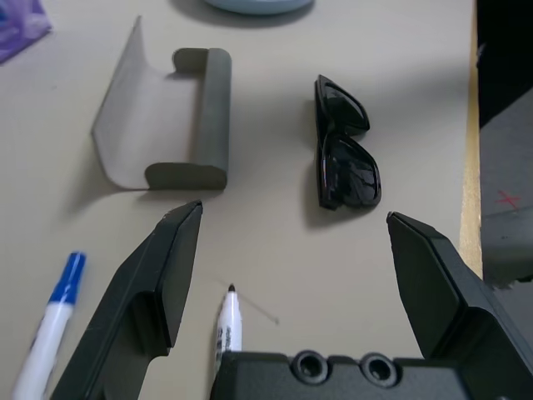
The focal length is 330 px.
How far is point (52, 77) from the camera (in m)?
0.32
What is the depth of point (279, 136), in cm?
29.1
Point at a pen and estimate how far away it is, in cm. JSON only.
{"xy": [30, 387], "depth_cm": 15.9}
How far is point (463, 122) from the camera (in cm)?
31.9
